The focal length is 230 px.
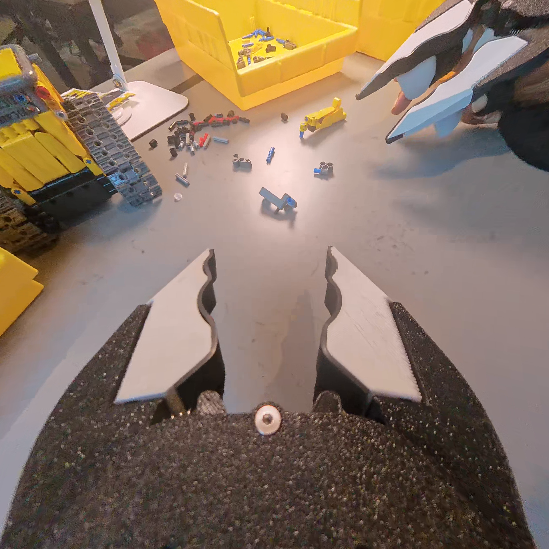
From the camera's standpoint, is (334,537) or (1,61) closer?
(334,537)

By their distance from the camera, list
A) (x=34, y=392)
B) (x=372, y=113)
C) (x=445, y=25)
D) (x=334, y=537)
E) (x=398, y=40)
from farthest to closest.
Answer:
1. (x=398, y=40)
2. (x=372, y=113)
3. (x=445, y=25)
4. (x=34, y=392)
5. (x=334, y=537)

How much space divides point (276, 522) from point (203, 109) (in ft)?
1.465

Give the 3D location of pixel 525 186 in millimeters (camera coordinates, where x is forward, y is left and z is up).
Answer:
(229, -249, 87)

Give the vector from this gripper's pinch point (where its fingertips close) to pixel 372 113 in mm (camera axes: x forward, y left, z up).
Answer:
(162, -133, 205)

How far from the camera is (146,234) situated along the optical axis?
0.238 meters

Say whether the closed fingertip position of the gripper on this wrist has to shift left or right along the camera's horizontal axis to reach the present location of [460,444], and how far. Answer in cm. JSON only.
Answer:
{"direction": "right", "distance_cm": 4.2}

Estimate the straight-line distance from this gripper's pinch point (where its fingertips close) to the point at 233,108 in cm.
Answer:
31.6

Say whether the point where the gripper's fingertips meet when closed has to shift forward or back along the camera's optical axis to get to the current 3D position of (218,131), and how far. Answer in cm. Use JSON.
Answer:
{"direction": "forward", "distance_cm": 17.0}

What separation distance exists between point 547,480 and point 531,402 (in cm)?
3.9

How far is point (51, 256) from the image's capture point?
0.763ft

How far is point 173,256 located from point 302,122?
25.4cm

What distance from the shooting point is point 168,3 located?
1.131 ft

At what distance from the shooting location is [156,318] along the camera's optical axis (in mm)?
84

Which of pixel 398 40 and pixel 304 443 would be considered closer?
pixel 304 443

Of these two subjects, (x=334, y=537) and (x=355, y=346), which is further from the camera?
(x=355, y=346)

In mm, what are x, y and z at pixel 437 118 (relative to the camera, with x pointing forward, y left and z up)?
(203, -144, 138)

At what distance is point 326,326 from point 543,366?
0.572 ft

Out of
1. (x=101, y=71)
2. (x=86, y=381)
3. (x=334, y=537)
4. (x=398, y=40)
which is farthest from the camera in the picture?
(x=101, y=71)

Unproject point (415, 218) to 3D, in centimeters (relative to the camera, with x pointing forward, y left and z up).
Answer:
(22.1, -13.5, 5.4)

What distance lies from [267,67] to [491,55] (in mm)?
236

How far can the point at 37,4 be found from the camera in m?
1.218

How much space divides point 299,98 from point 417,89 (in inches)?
6.53

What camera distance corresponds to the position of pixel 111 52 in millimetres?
338

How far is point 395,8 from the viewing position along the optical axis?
1.077 feet

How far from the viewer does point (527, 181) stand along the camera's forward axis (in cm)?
23.3

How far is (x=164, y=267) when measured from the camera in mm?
216
